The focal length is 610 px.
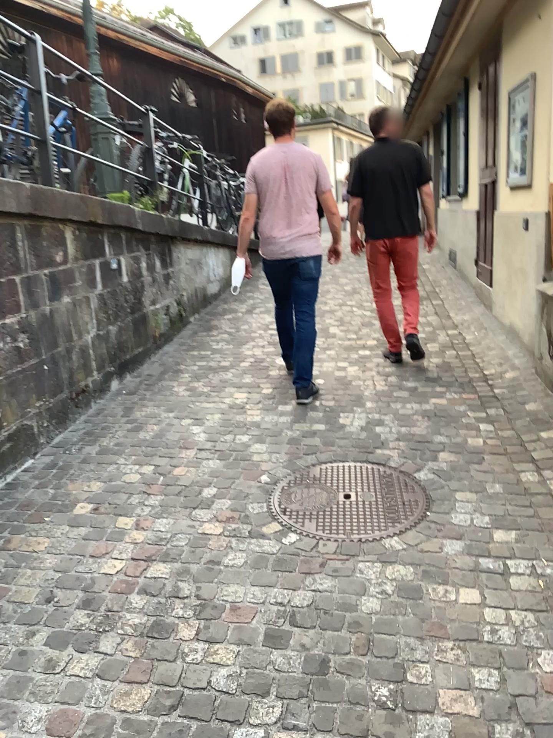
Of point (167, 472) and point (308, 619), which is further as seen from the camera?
point (167, 472)

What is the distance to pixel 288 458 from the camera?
3260 millimetres

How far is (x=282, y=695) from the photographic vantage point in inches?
70.0

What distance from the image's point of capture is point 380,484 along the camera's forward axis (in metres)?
2.94

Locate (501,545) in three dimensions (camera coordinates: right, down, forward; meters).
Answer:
(0.87, 0.70, 2.41)

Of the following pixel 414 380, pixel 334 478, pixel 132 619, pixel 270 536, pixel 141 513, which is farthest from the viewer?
pixel 414 380

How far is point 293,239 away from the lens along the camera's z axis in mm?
3850

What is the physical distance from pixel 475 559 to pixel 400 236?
269cm

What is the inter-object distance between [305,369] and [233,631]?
226 cm

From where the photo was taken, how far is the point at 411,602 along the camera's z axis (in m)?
2.13

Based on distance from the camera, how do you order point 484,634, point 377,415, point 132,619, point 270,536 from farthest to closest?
point 377,415 > point 270,536 > point 132,619 > point 484,634

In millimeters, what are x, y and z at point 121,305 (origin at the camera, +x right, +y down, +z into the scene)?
(-1206, -471, 4734)

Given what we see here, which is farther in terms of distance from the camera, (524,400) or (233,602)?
(524,400)

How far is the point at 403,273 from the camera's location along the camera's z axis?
446 cm

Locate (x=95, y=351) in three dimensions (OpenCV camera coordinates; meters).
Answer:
(-1.25, -0.10, 4.23)

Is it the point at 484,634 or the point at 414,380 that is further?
the point at 414,380

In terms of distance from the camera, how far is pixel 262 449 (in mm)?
3379

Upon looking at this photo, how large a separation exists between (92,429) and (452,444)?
2.13 meters

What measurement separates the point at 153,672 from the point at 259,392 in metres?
2.48

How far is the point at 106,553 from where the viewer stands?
8.23 feet

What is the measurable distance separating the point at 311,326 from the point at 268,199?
2.85 ft

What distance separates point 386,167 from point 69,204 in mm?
2124

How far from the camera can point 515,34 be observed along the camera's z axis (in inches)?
178
